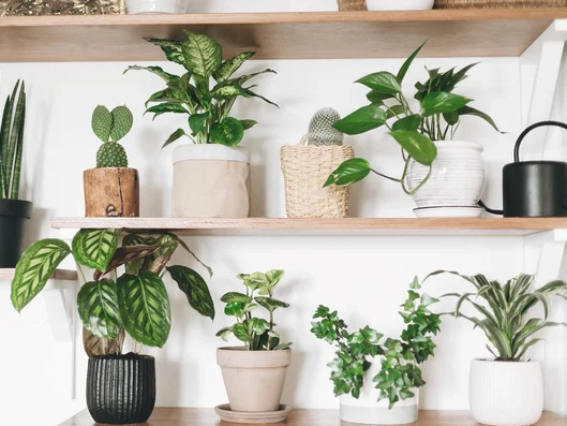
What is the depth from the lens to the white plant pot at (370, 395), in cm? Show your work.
Opposite edges: (338, 397), (419, 397)
True size across the view ≈ 15.0 cm
Size in pixels = 419 − 338 = 81 px
Focal length ≈ 810 px
Distance from the camera = focal length × true size ÷ size in pixels = 810 × 15.0 ÷ 81 = 150.0 cm
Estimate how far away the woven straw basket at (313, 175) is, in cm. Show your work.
Opposite edges: (279, 155), (354, 155)
True size across the view ≈ 14.2 cm
Size in pixels = 354 − 279 = 75 px
Distance from the camera = focal length × true size ÷ size in pixels = 810 × 14.2 ÷ 75 = 153.4 cm
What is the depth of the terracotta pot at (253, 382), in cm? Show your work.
Opposite edges: (216, 359), (290, 359)
True size across the view ≈ 13.9 cm
Size in pixels = 290 − 216 = 74 px
Distance from the camera = focal length × true size ÷ size in pixels = 810 × 13.9 ÷ 74 = 152.1 cm
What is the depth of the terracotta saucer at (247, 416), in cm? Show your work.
Opposite edges: (214, 410), (290, 411)
True size across the view ≈ 14.2 cm
Size in pixels = √((290 − 214)² + (411 − 410)²) = 76 px
Distance from the camera = focal length × true size ÷ size in pixels = 810 × 14.2 ÷ 76 = 151.3 cm
